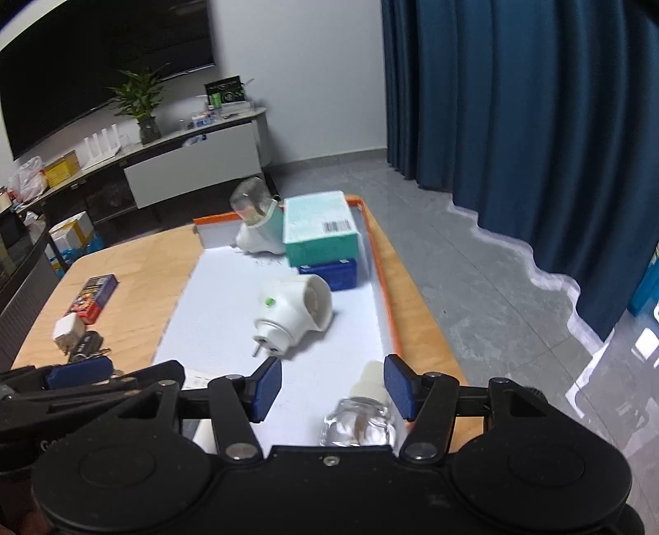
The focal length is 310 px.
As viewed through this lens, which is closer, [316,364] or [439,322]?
[316,364]

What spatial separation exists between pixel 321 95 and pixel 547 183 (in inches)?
49.96

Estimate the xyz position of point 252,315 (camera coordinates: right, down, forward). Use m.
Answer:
(-0.080, 0.027, 0.305)

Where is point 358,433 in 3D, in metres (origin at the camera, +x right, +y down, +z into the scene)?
(0.018, 0.095, 0.185)

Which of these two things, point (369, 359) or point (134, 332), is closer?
point (369, 359)

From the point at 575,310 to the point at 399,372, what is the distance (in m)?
0.989

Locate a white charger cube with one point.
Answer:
(68, 331)

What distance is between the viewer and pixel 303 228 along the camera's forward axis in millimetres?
298

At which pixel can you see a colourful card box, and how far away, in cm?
(94, 297), 33.3 cm

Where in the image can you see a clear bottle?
(365, 416)

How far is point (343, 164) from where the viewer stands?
1.779 metres

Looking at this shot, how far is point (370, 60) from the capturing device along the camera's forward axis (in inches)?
53.36

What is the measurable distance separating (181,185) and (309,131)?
0.817 metres

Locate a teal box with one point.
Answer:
(319,229)

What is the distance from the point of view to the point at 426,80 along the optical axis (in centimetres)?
107.6

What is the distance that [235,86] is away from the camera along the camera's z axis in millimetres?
1248

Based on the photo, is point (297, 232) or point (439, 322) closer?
point (297, 232)

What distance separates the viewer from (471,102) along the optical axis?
0.936m

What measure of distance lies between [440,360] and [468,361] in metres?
0.530

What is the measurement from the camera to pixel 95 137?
1152mm

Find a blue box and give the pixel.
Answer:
[332, 274]

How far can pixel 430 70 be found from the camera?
1034 millimetres
